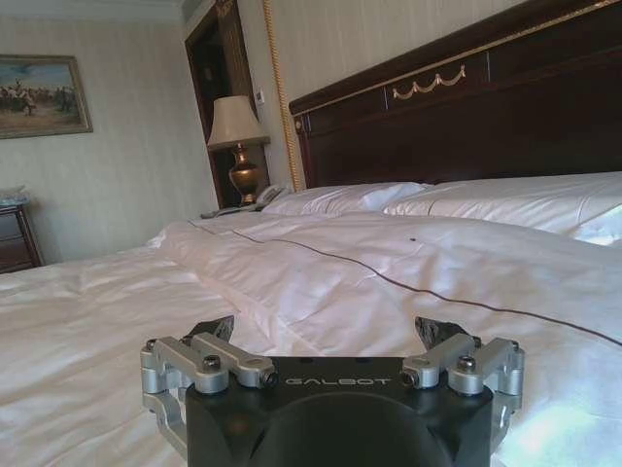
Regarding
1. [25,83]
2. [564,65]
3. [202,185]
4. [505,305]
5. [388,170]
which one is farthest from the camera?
[202,185]

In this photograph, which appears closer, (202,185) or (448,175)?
(448,175)

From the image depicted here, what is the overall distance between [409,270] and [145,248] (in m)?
1.408

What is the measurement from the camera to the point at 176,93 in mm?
3612

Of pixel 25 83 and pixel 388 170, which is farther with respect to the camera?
pixel 25 83

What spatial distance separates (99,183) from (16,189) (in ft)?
2.159

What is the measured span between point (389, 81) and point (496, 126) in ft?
1.743

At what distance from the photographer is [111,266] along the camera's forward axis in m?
1.339

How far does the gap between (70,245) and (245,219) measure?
2.467 m

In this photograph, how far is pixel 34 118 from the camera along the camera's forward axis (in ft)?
9.921

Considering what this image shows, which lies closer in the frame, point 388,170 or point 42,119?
point 388,170

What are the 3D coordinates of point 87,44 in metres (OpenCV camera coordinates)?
(-1.851, -1.631, 3.182)

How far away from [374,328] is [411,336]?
51 millimetres

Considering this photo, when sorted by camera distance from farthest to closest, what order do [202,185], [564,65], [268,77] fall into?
[202,185] > [268,77] > [564,65]

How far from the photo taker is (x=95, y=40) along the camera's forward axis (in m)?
3.211

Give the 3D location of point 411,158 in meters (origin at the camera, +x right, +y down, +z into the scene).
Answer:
(0.453, -0.340, 1.640)

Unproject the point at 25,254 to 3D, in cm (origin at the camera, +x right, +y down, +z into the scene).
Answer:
(-199.8, 12.4, 267.7)

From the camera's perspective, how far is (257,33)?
252.1 centimetres

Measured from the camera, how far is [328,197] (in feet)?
5.458

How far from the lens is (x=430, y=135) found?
1.532 metres

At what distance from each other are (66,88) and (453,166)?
3198mm

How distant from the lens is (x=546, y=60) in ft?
3.677

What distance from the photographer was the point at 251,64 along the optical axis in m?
2.685
